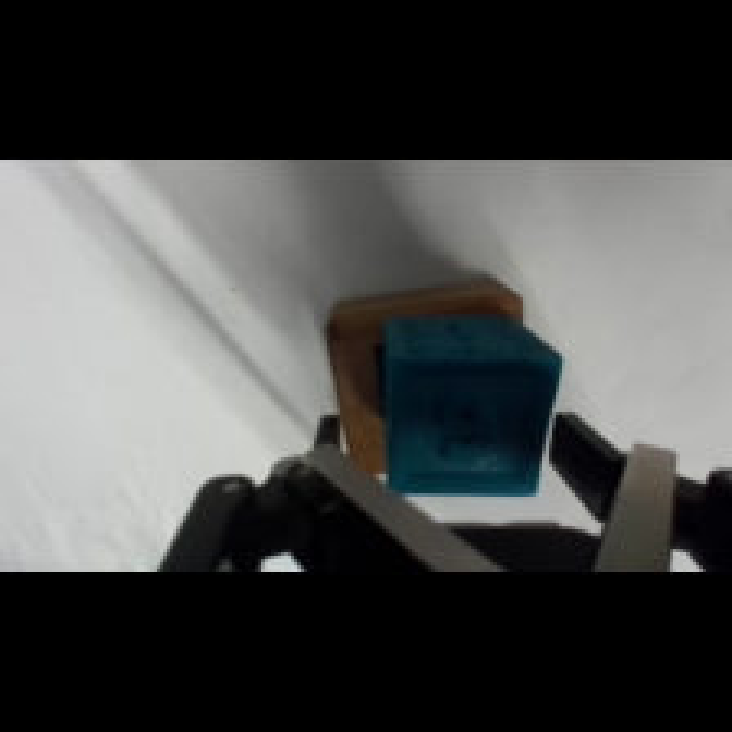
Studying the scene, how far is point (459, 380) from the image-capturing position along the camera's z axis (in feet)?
0.451

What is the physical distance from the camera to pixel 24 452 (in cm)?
25.0

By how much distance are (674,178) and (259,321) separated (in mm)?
212

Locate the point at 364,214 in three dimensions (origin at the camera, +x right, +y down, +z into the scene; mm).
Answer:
(-1, -76, 192)

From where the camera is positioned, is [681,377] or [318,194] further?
[681,377]

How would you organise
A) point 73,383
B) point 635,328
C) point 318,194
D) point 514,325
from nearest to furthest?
1. point 514,325
2. point 318,194
3. point 635,328
4. point 73,383

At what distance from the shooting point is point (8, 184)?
191 millimetres

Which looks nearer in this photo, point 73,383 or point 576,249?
point 576,249

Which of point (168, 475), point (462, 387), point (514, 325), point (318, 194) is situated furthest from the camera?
point (168, 475)

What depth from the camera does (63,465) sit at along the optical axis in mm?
253

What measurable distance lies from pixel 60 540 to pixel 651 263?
40.5 centimetres

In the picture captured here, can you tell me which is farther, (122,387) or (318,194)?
(122,387)

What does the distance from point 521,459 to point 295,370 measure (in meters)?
0.129

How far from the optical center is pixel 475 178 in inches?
7.25

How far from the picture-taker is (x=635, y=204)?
0.612 ft

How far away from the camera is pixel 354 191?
18.8 cm

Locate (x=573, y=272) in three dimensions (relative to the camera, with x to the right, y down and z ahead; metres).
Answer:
(0.104, -0.050, 0.200)

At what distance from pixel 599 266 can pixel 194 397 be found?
23.1 cm

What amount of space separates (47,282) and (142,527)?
16.7 centimetres

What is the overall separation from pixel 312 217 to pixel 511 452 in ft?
0.461

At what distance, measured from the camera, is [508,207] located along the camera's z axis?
18.9cm

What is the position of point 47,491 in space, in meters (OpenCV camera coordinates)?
(-0.211, 0.080, 0.261)

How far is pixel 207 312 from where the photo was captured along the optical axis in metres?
0.212
